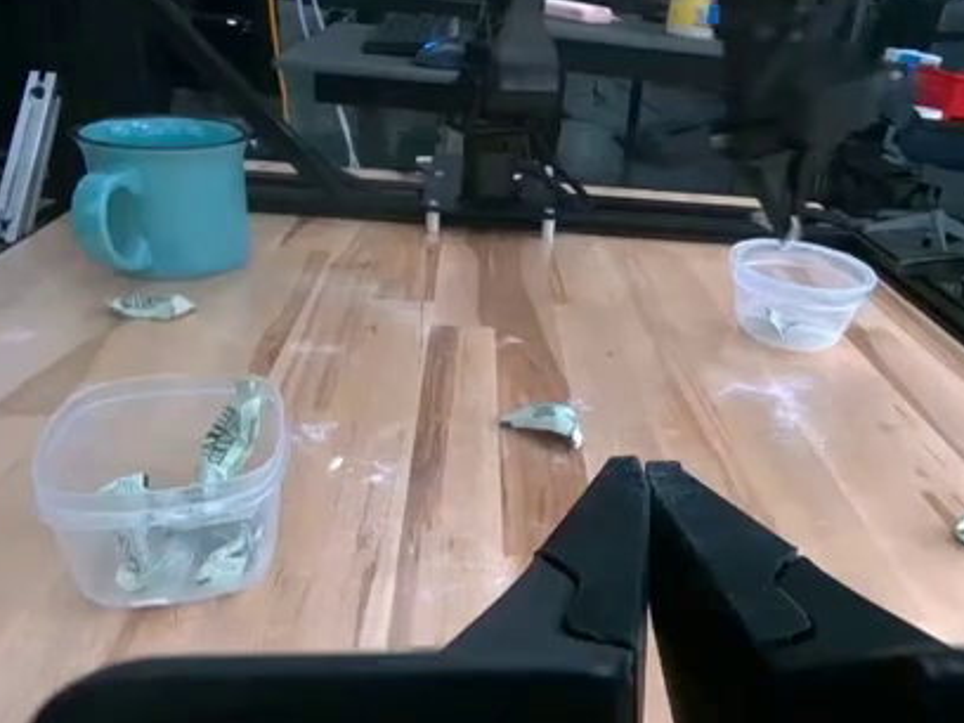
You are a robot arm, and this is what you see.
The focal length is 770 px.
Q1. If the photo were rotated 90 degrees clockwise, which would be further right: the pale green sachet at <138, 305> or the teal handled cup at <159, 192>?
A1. The teal handled cup.

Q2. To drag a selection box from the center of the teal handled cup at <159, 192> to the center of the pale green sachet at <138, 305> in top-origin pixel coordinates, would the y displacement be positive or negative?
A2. Positive.

